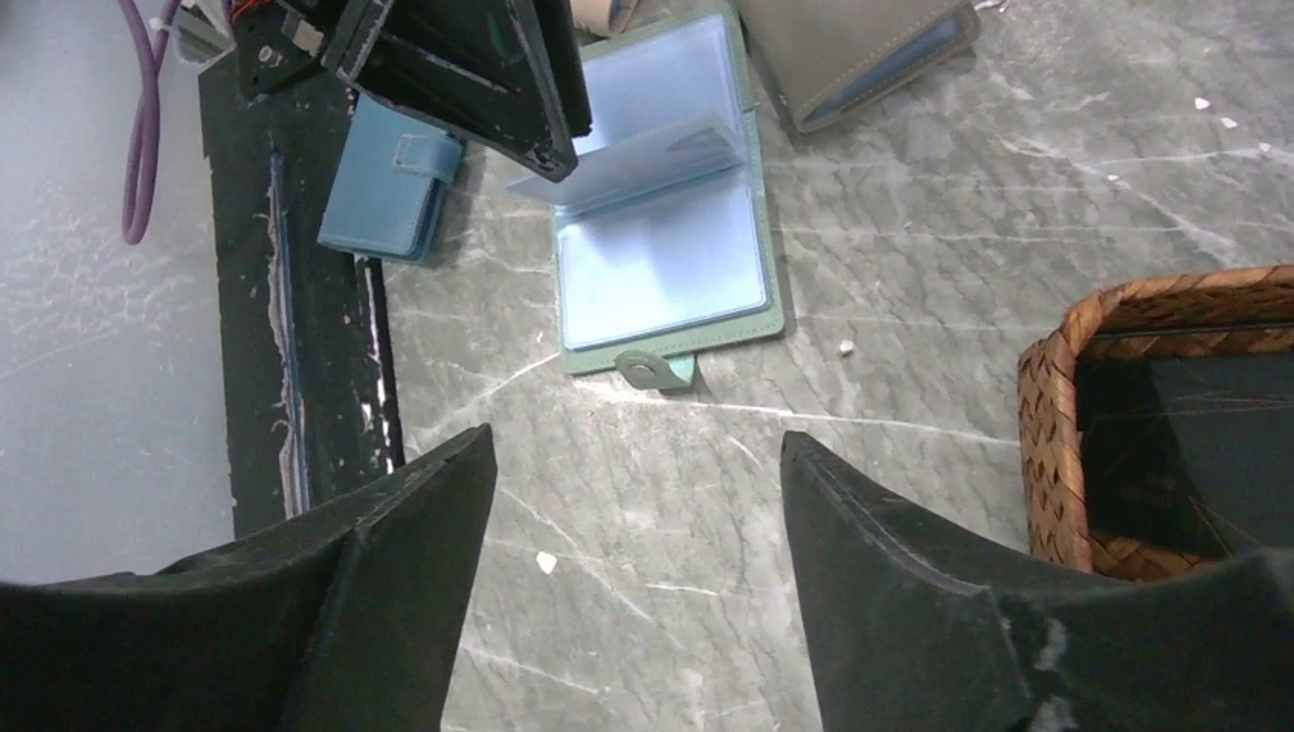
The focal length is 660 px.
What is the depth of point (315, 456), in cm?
36.0
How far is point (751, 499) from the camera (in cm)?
26.7
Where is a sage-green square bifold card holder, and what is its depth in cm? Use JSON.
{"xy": [663, 240], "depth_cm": 29.0}
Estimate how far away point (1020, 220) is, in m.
0.243
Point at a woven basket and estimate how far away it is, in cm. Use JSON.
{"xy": [1166, 304], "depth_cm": 17.3}
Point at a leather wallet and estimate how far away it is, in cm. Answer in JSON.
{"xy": [847, 49], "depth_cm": 25.6}
